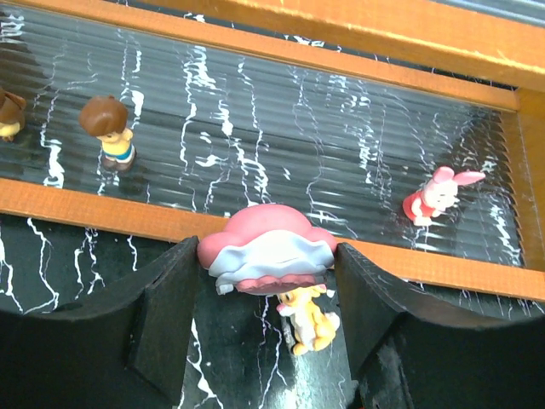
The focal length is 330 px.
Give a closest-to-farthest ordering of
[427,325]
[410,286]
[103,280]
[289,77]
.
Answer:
[427,325]
[410,286]
[103,280]
[289,77]

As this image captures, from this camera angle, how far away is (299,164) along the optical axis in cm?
26.3

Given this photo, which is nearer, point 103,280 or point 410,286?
point 410,286

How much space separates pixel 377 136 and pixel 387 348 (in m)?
0.229

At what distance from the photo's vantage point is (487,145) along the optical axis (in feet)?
0.978

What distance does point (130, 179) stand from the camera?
0.781 ft

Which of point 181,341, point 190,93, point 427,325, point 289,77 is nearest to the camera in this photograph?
point 427,325

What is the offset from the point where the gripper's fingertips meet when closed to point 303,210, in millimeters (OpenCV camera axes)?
(24, -17, 100)

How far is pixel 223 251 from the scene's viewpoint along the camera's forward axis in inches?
4.78

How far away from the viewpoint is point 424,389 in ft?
0.223

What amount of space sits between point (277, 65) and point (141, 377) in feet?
0.908

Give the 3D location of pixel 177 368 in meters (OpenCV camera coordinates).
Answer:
(-0.032, 0.054, 0.111)

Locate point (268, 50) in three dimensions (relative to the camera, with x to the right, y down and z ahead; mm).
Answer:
(-4, -140, 295)

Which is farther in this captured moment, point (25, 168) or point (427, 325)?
point (25, 168)

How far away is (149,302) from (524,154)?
321mm

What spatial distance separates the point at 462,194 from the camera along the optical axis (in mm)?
276

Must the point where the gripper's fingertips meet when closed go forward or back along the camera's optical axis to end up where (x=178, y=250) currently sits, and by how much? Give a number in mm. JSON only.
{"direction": "back", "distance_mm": 23}

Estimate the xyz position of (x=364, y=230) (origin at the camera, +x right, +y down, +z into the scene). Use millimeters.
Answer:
(68, 17, 250)

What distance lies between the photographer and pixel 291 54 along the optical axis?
0.966ft

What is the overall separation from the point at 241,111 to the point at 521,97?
0.250 metres

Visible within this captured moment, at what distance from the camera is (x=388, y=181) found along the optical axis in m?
0.270

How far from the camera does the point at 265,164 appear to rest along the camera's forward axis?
0.259 meters

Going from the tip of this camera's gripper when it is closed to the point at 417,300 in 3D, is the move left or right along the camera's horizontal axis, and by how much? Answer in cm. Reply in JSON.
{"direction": "right", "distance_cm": 3.8}

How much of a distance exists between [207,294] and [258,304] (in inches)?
1.35

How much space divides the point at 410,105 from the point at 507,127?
0.092 m

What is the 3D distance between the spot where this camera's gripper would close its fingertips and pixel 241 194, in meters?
0.104

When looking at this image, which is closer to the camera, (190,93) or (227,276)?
(227,276)
